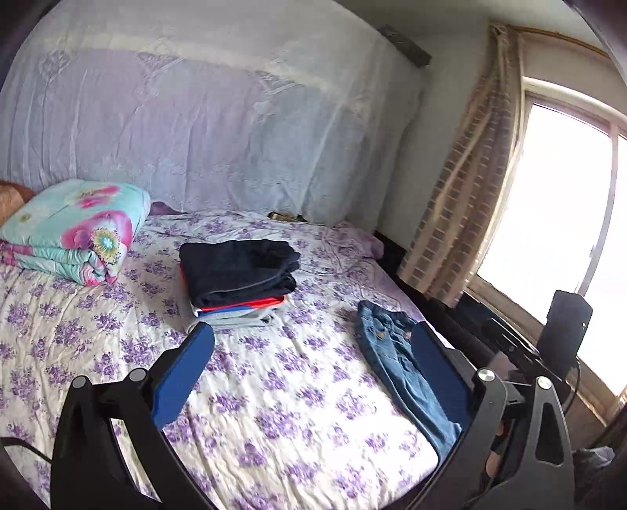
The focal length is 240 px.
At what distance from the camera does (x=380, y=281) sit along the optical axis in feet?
3.176

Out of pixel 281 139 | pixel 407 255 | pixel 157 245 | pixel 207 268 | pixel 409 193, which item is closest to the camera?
pixel 207 268

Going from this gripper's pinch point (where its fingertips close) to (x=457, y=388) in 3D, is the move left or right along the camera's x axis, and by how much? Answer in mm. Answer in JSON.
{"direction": "right", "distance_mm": 51}

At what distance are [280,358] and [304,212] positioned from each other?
640mm

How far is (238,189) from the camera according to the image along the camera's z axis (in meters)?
0.821

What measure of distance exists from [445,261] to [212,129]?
982mm

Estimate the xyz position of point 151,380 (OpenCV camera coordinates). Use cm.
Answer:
(-5.4, 4.1, 6.0)

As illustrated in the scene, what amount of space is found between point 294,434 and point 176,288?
40.7cm

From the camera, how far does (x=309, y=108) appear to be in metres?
0.785

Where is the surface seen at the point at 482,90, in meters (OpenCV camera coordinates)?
(0.710, -0.694, 0.622)

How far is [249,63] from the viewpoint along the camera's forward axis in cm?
62.5

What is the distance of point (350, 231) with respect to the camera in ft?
3.440

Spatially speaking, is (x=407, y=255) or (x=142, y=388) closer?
(x=142, y=388)

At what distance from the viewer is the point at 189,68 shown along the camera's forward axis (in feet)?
1.773

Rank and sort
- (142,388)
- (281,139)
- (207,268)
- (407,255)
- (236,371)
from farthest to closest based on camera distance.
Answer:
(407,255)
(281,139)
(207,268)
(236,371)
(142,388)

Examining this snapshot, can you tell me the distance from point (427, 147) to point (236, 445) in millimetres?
1255

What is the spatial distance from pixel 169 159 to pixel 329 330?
0.758m

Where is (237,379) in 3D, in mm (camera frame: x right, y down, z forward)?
(-133, 219, 380)

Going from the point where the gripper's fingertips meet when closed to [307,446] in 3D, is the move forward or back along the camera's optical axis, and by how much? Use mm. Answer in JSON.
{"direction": "forward", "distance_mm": 173}

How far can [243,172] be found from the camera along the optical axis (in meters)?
0.801

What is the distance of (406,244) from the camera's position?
42.44 inches

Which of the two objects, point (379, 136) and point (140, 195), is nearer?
point (140, 195)

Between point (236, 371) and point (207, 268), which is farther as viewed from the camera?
point (207, 268)

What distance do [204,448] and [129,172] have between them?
837 millimetres

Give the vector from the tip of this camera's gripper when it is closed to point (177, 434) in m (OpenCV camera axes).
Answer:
(-0.195, 0.223, 0.109)

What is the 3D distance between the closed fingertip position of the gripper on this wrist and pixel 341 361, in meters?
0.455

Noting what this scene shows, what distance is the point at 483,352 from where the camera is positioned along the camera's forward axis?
0.728m
